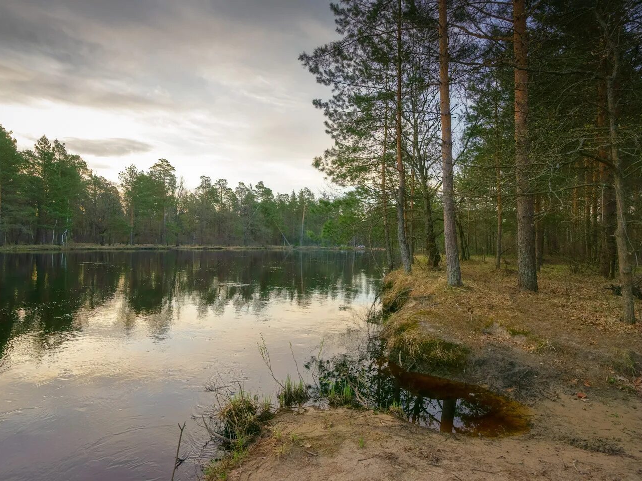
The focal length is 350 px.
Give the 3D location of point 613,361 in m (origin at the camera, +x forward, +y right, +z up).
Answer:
(6.17, 5.07, -2.11)

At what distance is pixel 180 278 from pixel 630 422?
2327 centimetres

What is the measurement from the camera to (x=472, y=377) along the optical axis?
6.78 metres

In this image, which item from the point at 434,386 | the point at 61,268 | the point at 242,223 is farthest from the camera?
the point at 242,223

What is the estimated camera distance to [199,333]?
10.7m

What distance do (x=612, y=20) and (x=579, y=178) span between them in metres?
7.22

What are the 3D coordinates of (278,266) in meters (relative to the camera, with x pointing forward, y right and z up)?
(35.78, -4.50, -2.75)

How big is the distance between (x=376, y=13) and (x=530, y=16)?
4.84m

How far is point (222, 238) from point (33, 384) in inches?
2840

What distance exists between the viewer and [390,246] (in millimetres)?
21066

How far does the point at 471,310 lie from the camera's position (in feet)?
28.7

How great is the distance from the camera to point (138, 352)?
880cm

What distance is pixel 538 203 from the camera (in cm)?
1748

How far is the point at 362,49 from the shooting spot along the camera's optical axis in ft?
42.0

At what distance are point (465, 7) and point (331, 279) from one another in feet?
61.9

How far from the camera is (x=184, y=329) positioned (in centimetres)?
1105

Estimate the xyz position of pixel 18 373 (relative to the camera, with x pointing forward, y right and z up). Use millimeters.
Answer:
(7139, -6424, -2820)

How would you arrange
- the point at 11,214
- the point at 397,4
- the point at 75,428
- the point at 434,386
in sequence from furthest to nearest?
the point at 11,214, the point at 397,4, the point at 434,386, the point at 75,428

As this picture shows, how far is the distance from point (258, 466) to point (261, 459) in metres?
0.15

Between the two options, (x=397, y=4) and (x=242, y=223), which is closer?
(x=397, y=4)

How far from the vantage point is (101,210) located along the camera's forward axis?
56430 mm

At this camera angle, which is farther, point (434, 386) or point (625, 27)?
point (625, 27)

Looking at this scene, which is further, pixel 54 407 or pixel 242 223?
pixel 242 223
